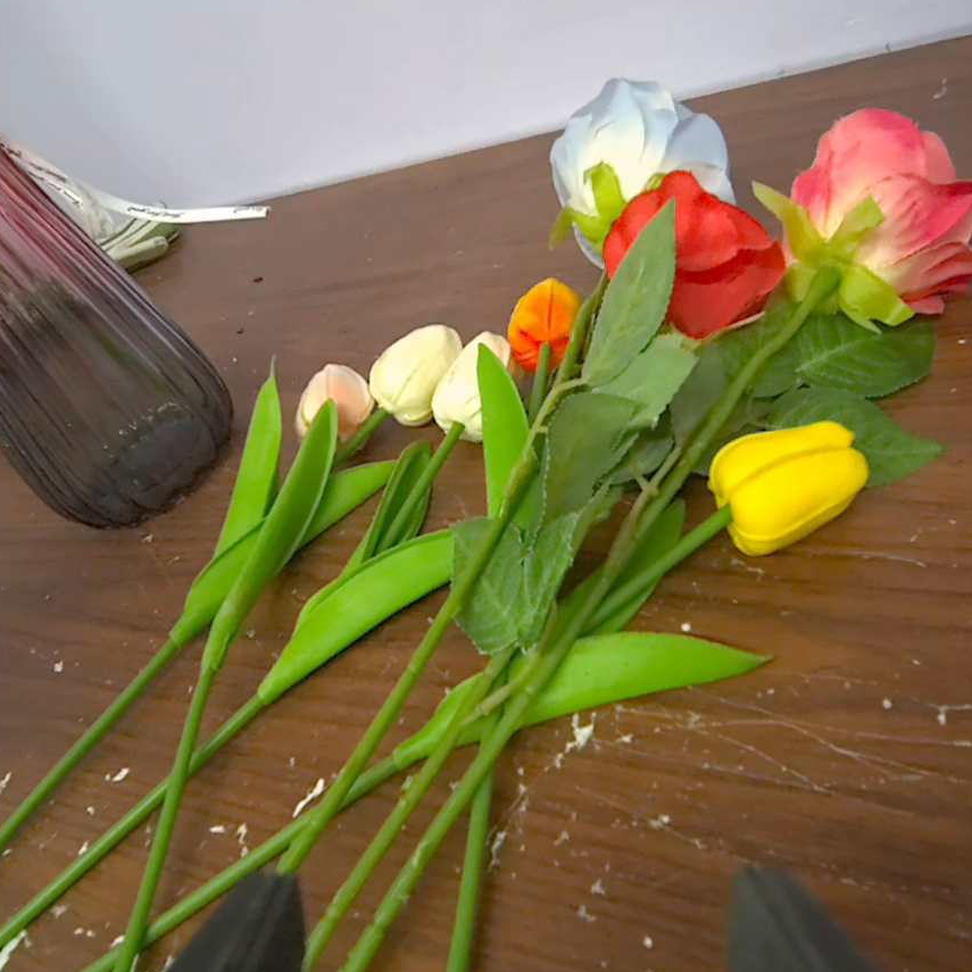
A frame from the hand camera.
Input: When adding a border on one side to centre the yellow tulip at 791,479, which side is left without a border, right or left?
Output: left
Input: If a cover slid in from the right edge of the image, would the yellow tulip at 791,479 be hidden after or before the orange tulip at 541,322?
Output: before
